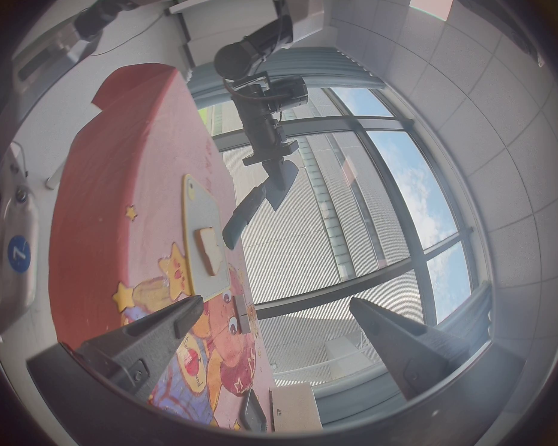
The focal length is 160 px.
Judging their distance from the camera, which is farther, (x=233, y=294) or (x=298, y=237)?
(x=298, y=237)

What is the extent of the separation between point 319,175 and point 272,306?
1.06 m

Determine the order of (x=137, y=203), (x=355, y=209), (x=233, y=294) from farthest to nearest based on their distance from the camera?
(x=355, y=209) → (x=233, y=294) → (x=137, y=203)

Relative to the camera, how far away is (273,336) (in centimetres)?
90.7

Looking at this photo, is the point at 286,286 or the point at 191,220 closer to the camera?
the point at 191,220

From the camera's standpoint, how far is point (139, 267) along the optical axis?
13.6 cm

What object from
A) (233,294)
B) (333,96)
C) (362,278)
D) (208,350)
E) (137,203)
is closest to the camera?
(137,203)

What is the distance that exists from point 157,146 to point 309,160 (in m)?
1.30

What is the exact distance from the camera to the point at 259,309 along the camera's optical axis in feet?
2.84

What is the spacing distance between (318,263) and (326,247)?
0.13 m

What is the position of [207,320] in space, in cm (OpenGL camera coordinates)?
(-12.9, -17.8, -24.1)

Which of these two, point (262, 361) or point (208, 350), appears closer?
point (208, 350)

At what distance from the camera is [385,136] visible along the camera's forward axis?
1.39 meters

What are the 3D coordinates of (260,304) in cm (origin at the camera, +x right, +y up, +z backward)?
(-12.6, -55.7, -98.8)

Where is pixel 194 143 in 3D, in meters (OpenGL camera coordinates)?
(-0.220, 0.208, -0.351)

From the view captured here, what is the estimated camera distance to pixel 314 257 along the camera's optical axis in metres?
1.08

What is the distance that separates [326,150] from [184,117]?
1326mm

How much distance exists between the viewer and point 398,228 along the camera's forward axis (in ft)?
3.58

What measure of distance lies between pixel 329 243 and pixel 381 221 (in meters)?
0.48

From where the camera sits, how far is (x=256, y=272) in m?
1.08

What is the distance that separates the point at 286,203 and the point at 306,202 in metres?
0.15

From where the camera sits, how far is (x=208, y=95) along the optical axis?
1.41 meters

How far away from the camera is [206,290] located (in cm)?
26.7
